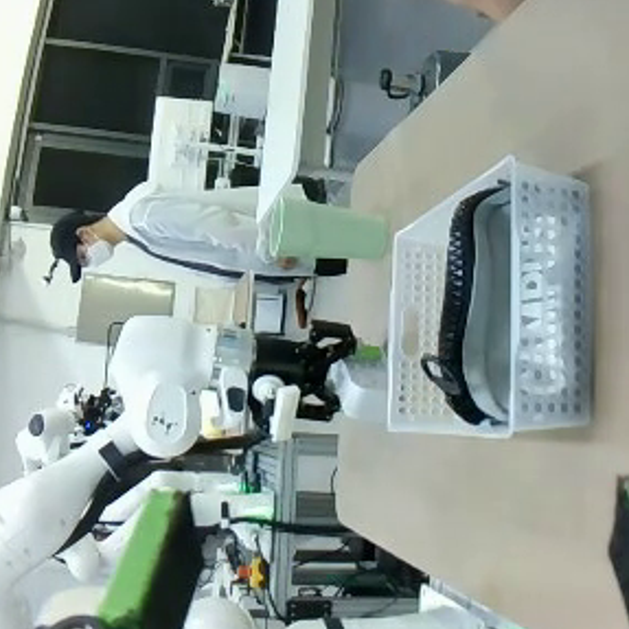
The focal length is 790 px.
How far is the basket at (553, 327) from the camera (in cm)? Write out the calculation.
True span ≈ 21.2 cm
Edge pixels: (490, 172), (490, 437)
Span in the image = 437 − 172 = 265 px
Depth = focal length × true span / span in the image = 790 × 21.2 / 265 = 63.2 cm
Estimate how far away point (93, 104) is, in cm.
511.1
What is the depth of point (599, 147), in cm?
60.9
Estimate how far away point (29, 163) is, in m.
5.060
